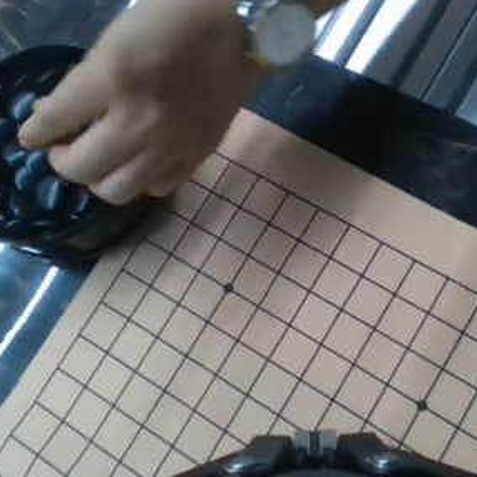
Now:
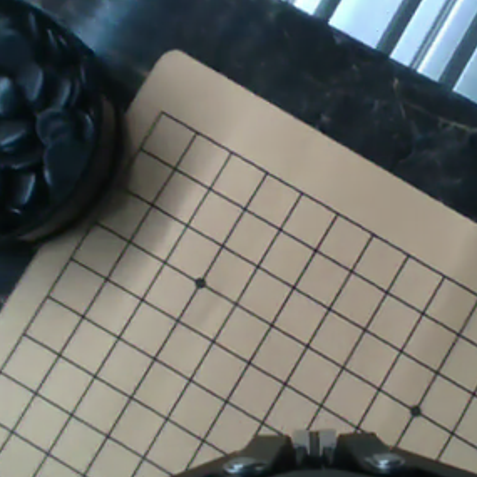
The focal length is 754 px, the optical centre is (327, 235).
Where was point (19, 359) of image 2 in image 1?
[73, 356]
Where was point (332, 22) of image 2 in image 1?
[348, 66]
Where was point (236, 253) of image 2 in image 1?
[260, 261]
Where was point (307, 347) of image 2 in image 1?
[320, 345]
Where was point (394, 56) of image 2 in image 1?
[403, 89]
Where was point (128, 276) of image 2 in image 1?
[167, 284]
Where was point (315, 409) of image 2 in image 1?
[327, 403]
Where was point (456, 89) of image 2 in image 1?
[457, 114]
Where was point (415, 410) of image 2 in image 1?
[422, 405]
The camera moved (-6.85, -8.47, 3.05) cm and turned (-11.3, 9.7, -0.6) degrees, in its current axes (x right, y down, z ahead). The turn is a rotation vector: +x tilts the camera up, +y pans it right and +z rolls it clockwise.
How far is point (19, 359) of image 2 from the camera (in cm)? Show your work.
Match in image 1: (73, 356)
Lens distortion: small
With the camera's turn undone = (73, 356) rotated by (11.3, -9.7, 0.6) degrees = (-76, 206)
Parallax in y = 206 - 359 = -153 px
Pixels from centre = 206 - 235 = -29 px
Depth = (focal length × move down - pixels from centre × move ahead) / parallax = (754 × (-8.47) - (-29) × 3.05) / (-153) = (-6386.38 - (-88.45)) / (-153) = -6297.93 / (-153) = 41.2 cm
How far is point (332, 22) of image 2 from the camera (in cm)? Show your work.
Match in image 1: (348, 66)
Lens distortion: small
With the camera's turn undone = (348, 66) rotated by (11.3, -9.7, 0.6) degrees = (219, -103)
Parallax in y = -103 - 22 = -125 px
Pixels from centre = -103 - 235 = -338 px
Depth = (focal length × move down - pixels from centre × move ahead) / parallax = (754 × (-8.47) - (-338) × 3.05) / (-125) = (-6386.38 - (-1030.9)) / (-125) = -5355.48 / (-125) = 42.8 cm
